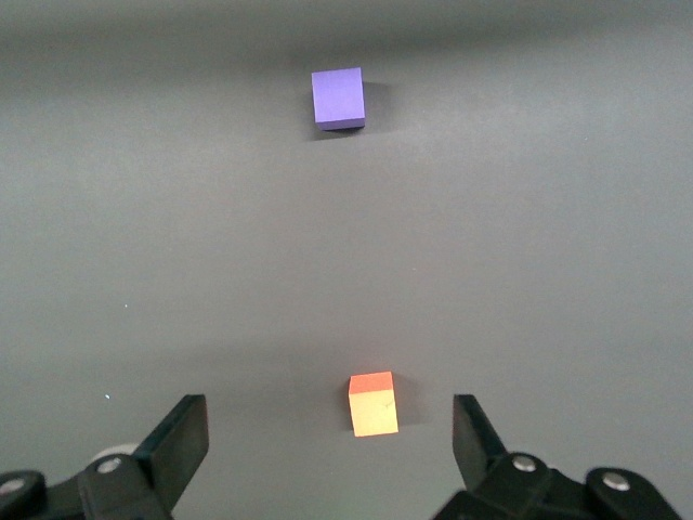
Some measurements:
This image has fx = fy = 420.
So how far is pixel (230, 416) from pixel (518, 360) in cm?

44.0 cm

If you stretched a string from pixel (328, 236) straight to pixel (193, 155), how long would it be in cm?

22.4 cm

what's the real distance pixel (612, 441) to pixel (416, 257)
Report lengths in cm.

39.9 cm

